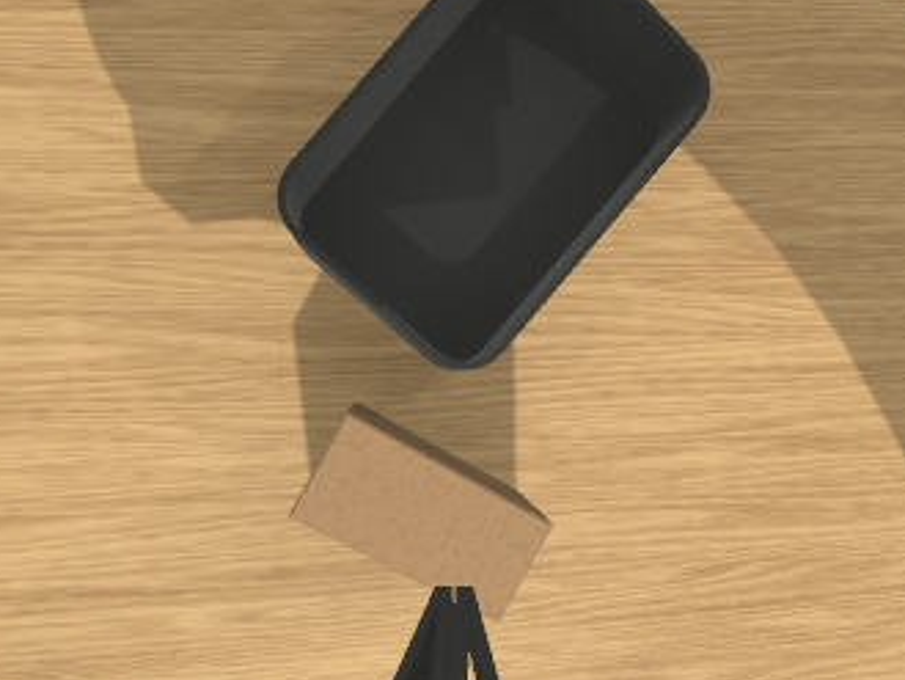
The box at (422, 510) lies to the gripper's left.
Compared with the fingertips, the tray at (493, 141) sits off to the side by 0.4 cm right.
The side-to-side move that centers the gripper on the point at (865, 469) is 13.9 cm right.
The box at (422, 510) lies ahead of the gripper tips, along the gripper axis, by 5.3 cm.
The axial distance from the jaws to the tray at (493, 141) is 16.2 cm.
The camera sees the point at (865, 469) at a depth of 27.8 cm.
